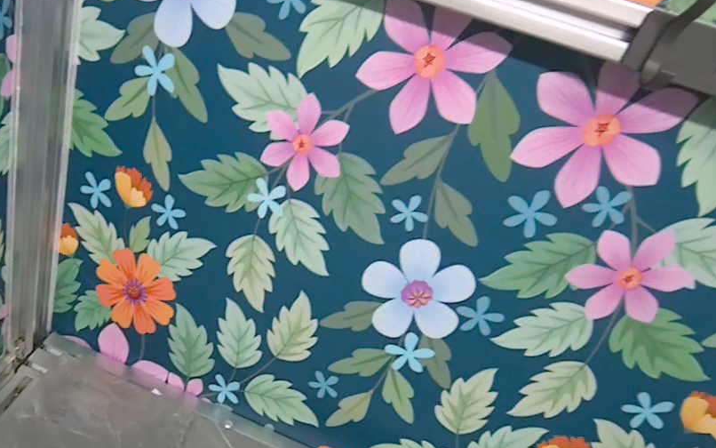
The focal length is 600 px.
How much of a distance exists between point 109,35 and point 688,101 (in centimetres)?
41.0

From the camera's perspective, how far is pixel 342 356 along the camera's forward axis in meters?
0.553

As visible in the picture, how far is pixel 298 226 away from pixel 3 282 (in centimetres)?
29.2

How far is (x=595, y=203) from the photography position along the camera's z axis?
0.491 m

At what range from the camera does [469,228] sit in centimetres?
50.5

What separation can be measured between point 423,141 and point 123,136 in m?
0.247

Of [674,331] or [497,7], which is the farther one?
[674,331]

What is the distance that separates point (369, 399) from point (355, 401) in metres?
0.014

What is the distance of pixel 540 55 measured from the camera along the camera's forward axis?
0.458 m

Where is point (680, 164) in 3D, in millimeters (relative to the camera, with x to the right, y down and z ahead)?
(204, -32, 477)

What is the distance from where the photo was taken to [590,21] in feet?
1.401

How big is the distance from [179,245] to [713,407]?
1.470 feet

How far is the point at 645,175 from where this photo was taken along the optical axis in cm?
48.2

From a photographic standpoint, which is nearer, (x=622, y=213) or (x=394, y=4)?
(x=394, y=4)

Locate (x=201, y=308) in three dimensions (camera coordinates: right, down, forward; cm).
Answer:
(-15.2, 7.6, 55.1)

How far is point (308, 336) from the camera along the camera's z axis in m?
0.549

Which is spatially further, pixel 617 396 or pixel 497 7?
pixel 617 396

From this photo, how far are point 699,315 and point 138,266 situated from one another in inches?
17.80

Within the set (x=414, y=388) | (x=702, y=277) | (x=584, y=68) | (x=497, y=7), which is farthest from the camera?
(x=414, y=388)

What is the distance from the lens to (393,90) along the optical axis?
472 mm

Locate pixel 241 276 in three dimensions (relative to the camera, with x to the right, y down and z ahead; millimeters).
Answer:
(-109, 45, 535)

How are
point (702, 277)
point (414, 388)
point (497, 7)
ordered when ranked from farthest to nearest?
point (414, 388) > point (702, 277) > point (497, 7)

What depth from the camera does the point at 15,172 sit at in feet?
1.591
